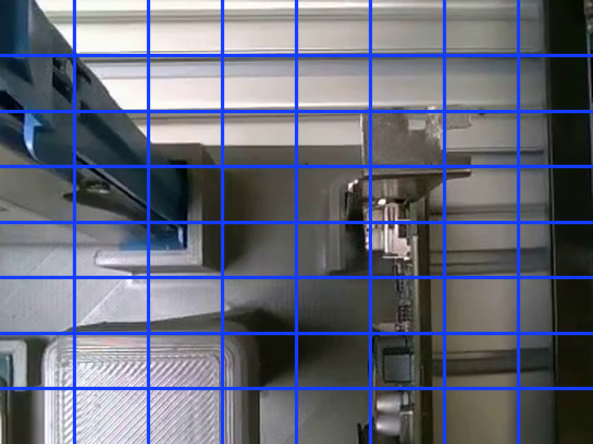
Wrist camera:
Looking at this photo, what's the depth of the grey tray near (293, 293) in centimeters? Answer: 22.0 centimetres
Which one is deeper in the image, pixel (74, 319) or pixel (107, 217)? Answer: pixel (74, 319)
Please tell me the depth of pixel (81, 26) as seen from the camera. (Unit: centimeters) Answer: 24.0 centimetres
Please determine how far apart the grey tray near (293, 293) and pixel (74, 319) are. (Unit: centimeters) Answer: 8.0 centimetres
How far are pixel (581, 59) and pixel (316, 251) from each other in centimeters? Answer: 11.9 centimetres
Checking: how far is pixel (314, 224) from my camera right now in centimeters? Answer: 22.5 centimetres
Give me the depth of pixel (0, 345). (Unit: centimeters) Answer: 21.1 centimetres
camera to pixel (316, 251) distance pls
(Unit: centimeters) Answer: 22.3 centimetres
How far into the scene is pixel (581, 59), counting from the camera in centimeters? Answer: 21.1 centimetres
